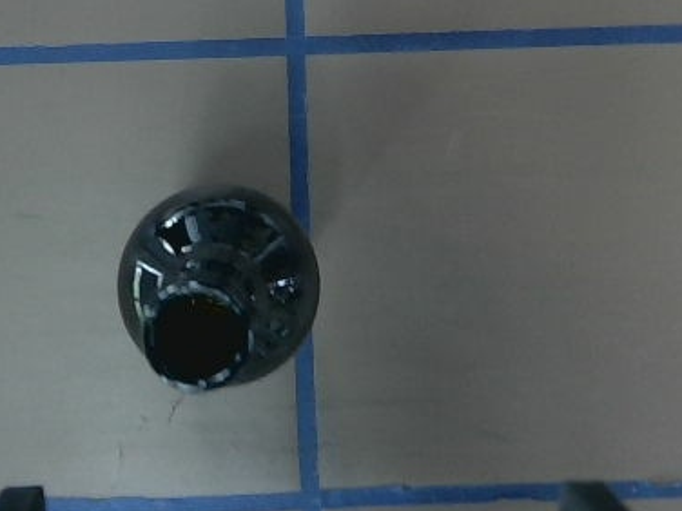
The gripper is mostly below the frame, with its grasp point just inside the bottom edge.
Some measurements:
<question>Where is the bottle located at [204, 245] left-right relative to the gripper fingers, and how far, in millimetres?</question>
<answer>22 left</answer>
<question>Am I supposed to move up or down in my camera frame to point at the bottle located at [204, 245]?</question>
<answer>up</answer>
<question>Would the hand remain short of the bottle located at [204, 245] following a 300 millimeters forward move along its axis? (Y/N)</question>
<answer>N</answer>
